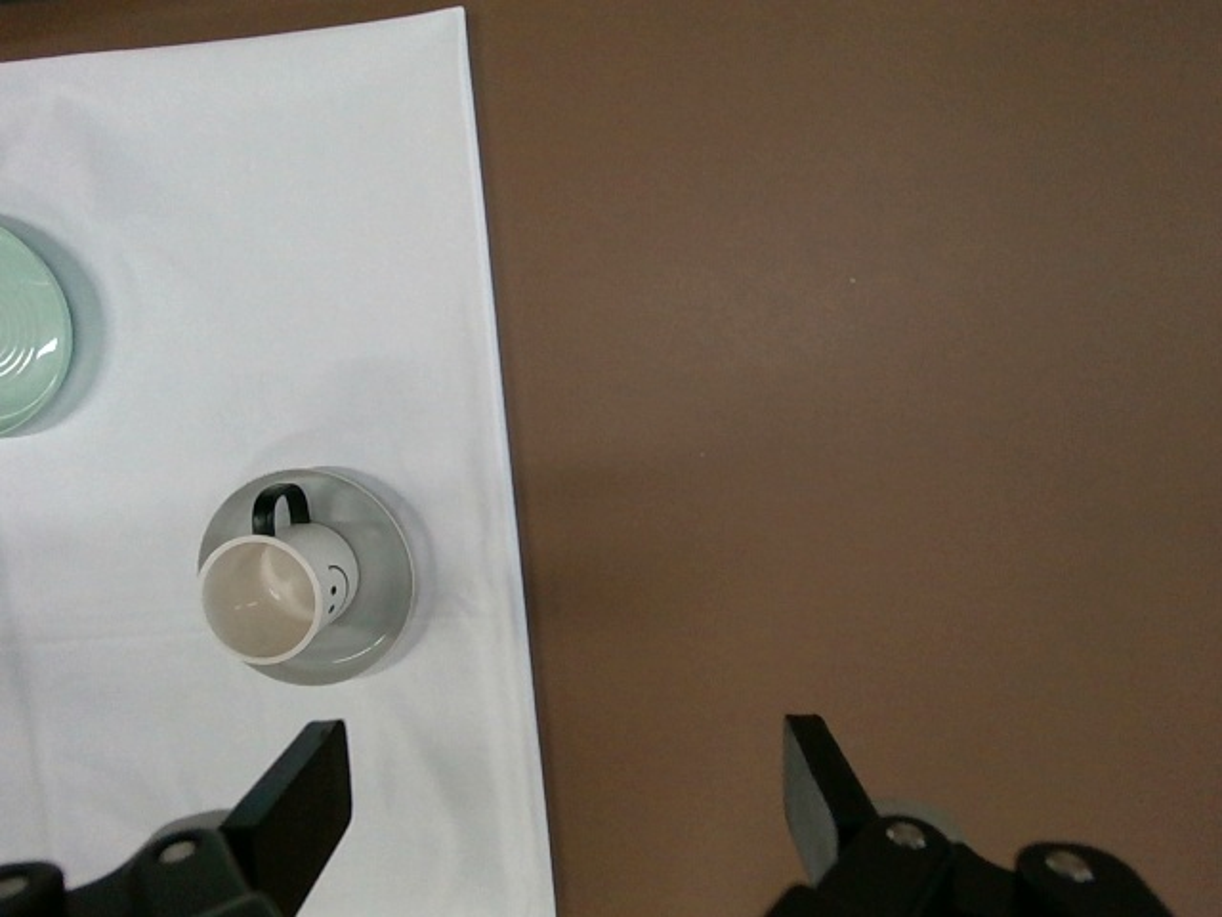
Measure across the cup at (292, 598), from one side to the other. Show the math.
Real span ≈ 9.1 cm
Opposite edges: (237, 539), (322, 630)
Span in the image = √((322 - 237)² + (630 - 539)²) = 125 px
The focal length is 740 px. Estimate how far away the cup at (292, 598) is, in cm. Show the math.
Depth = focal length · real span / span in the image = 740 · 9.1 / 125 = 53.9 cm
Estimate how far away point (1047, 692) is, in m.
0.587
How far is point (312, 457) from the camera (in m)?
0.611
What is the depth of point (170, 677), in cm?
64.0
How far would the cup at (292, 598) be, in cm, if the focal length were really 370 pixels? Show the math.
Depth = focal length · real span / span in the image = 370 · 9.1 / 125 = 26.9 cm
